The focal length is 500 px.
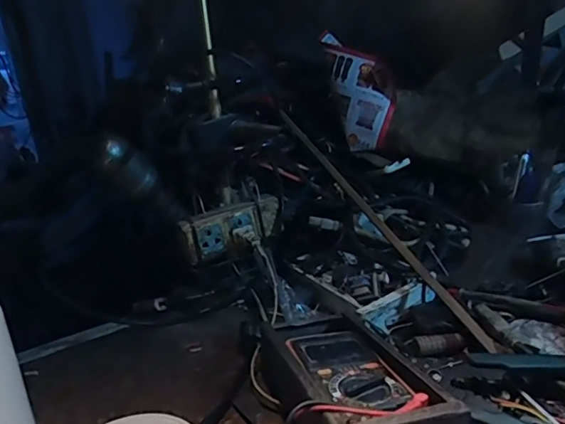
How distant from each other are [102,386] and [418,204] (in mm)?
476

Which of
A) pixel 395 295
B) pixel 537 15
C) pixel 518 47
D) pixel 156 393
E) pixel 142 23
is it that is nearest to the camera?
pixel 156 393

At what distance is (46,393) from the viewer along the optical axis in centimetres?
52.5

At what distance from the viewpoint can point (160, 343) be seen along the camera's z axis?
593 mm

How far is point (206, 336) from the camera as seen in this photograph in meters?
0.601

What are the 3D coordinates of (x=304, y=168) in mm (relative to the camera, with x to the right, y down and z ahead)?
(35, -70, 801)

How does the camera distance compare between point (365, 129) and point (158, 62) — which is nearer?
point (365, 129)

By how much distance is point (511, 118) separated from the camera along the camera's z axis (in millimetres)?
733

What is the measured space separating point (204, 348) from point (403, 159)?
417 mm

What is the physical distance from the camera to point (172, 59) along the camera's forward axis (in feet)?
6.561

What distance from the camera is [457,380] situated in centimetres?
47.7

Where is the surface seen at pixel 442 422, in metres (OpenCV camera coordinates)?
(0.116, 0.152, 0.363)

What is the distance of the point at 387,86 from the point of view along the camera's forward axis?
784mm

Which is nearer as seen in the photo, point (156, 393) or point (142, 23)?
point (156, 393)

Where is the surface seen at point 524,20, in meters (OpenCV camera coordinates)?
(0.343, -0.271, 0.708)

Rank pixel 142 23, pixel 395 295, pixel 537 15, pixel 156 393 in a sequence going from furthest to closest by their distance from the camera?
pixel 142 23
pixel 537 15
pixel 395 295
pixel 156 393

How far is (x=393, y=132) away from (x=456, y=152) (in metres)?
0.100

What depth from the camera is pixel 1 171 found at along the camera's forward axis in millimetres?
2378

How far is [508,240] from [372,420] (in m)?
0.420

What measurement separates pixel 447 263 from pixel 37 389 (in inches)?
19.54

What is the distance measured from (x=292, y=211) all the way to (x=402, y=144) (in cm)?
21.4

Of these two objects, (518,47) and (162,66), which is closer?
(518,47)

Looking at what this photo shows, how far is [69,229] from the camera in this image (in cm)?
163.5
